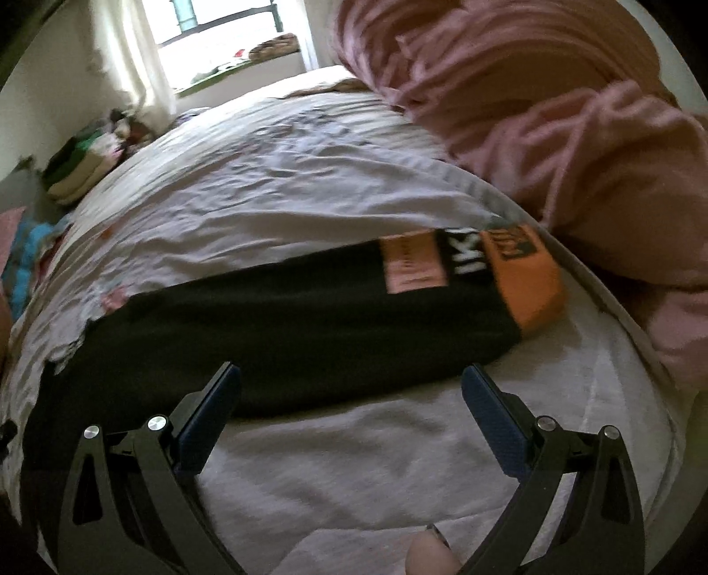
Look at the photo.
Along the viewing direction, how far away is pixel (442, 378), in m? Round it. roughly 0.15 m
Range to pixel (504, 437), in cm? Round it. roughly 7 cm
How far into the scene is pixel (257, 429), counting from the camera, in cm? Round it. roughly 14 cm
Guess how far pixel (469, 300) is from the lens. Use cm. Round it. roughly 17 cm
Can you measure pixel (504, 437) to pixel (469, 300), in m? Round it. roughly 0.11 m
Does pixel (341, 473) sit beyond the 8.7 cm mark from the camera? yep
